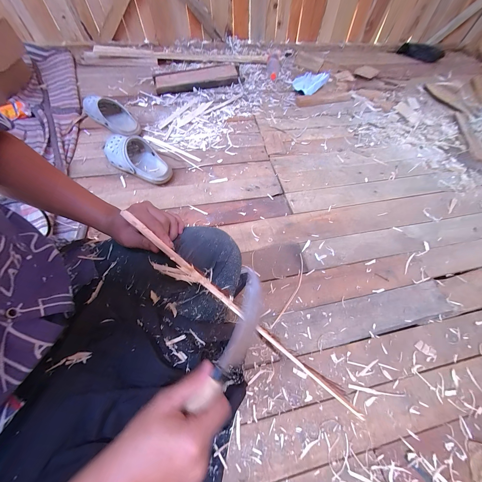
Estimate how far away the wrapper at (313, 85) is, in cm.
105.4
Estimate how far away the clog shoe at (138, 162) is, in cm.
69.9
